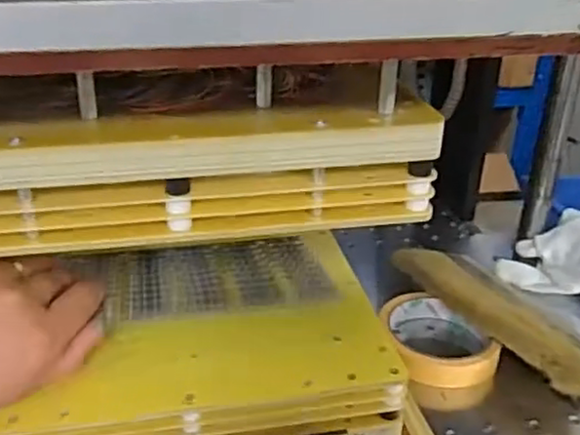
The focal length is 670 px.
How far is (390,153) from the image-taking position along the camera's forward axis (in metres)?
0.317

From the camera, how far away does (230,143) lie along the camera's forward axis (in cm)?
30.1

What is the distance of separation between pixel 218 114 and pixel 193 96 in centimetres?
1.5

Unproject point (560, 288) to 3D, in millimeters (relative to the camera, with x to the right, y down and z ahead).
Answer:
(235, 61, 592)

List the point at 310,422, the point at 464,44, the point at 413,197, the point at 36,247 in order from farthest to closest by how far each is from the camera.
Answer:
1. the point at 310,422
2. the point at 413,197
3. the point at 36,247
4. the point at 464,44

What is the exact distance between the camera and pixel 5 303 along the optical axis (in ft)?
1.035

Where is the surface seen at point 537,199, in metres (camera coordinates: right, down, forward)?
(0.235, -0.017, 0.647)

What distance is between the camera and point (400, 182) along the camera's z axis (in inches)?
12.79

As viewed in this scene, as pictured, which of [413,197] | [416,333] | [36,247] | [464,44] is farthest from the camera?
[416,333]

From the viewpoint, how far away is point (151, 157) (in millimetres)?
294

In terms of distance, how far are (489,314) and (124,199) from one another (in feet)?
1.036

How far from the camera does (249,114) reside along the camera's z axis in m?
0.317

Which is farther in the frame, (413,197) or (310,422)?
(310,422)

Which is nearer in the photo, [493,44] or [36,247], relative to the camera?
[493,44]

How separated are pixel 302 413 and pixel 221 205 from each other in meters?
0.139

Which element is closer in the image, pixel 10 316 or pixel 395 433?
pixel 10 316

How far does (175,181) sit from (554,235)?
1.511 feet

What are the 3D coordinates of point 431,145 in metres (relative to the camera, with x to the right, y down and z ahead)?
(0.066, -0.034, 0.317)

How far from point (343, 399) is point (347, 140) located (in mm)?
155

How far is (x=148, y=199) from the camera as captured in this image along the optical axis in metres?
0.299

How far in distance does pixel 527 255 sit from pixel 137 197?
0.457 meters

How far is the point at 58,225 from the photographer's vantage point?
29.7 cm

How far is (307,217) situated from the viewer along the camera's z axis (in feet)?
1.056
